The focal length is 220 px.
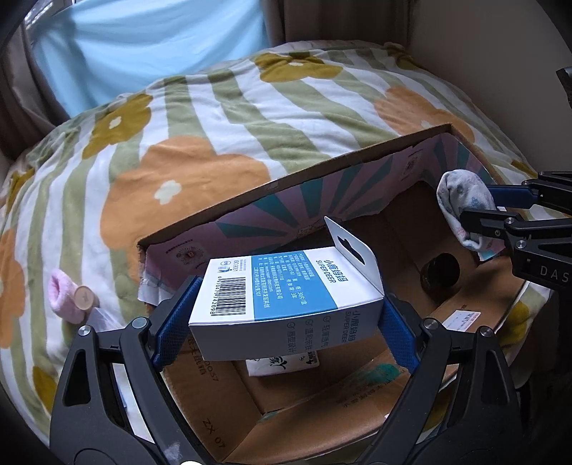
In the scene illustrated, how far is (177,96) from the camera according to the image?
483 mm

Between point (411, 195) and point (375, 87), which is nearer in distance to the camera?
point (411, 195)

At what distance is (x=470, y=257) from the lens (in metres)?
0.193

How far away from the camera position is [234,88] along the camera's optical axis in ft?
1.645

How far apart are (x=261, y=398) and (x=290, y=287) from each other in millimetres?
148

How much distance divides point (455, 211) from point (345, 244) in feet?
0.273

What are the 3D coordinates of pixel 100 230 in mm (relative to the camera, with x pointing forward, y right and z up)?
(259, -295, -17)

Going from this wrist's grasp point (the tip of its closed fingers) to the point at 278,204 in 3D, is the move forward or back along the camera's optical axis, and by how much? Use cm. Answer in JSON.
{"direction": "forward", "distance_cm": 3.4}

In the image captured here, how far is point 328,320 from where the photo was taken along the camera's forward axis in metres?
0.088

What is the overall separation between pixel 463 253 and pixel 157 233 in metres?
0.312

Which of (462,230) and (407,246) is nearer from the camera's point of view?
(462,230)

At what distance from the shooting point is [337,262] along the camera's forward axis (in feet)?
0.406

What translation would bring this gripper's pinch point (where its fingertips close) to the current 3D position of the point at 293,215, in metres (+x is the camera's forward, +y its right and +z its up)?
(0.053, 0.006, 0.039)

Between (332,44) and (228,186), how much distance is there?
800 millimetres

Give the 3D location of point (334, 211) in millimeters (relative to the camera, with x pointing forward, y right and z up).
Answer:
(203, 46, 8)

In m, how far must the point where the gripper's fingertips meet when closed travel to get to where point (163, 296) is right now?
0.089

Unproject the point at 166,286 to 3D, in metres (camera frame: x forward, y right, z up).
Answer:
(0.143, -0.090, -0.050)

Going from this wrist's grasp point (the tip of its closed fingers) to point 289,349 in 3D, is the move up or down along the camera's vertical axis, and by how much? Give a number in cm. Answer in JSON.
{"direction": "down", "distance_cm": 2.5}

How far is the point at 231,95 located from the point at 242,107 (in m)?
0.088

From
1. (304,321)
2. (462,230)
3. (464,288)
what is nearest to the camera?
(304,321)

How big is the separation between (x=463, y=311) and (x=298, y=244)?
17.9 cm

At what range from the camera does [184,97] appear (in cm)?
48.1

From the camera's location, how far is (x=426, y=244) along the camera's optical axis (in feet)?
0.706

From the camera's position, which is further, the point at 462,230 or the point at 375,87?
the point at 375,87

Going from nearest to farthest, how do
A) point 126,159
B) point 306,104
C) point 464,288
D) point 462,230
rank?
point 462,230 → point 464,288 → point 126,159 → point 306,104

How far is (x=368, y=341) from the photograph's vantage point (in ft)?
0.576

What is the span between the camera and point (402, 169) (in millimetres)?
197
